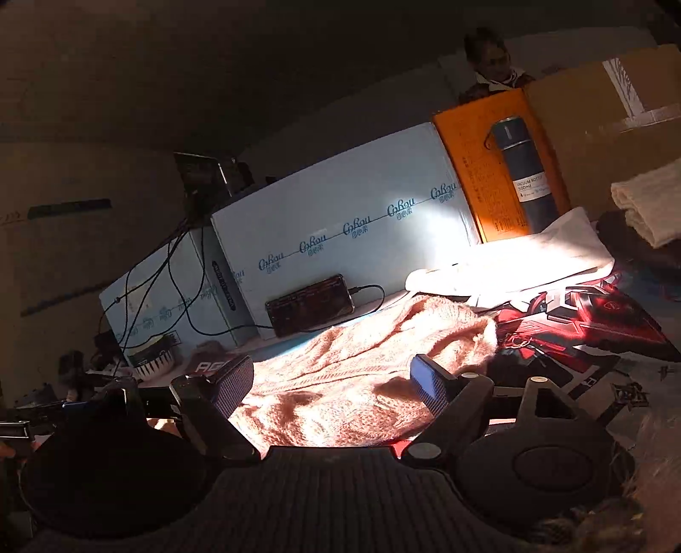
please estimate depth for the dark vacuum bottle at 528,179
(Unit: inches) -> 17 inches
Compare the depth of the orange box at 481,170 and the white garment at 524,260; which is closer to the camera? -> The white garment
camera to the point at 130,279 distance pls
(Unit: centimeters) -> 71 centimeters
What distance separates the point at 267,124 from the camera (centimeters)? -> 366 centimeters
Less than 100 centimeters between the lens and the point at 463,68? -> No
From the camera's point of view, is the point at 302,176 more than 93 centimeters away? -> No
